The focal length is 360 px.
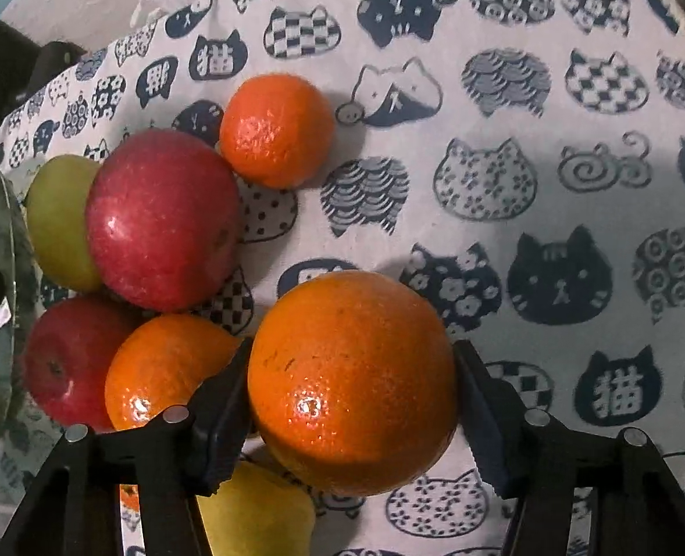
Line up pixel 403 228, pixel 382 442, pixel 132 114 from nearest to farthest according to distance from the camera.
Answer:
pixel 382 442, pixel 403 228, pixel 132 114

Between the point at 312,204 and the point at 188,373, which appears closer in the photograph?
the point at 188,373

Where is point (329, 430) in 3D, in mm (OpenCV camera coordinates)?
(-3, 36, 80)

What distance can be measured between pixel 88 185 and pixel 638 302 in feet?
0.79

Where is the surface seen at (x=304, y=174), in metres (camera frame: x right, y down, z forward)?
(-0.015, -0.040, 0.135)

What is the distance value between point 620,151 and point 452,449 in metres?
0.14

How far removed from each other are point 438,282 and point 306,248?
2.27 inches

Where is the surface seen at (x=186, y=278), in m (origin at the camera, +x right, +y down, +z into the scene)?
(-0.056, 0.001, 0.122)

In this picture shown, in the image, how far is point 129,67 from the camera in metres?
0.18

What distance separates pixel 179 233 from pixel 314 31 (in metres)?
0.12

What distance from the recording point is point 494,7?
121 mm

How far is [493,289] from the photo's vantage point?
0.13 metres

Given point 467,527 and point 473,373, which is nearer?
point 473,373

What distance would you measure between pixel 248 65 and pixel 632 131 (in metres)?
0.19

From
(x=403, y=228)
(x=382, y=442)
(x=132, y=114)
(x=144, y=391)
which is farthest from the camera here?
(x=132, y=114)

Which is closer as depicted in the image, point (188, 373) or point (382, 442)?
point (382, 442)

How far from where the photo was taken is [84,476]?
5.2 centimetres

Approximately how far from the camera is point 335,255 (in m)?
0.15

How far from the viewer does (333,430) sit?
8.0 centimetres

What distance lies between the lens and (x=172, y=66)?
6.80 inches

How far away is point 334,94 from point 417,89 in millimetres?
39

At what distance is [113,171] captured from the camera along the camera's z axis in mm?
111

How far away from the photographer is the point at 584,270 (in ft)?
0.36
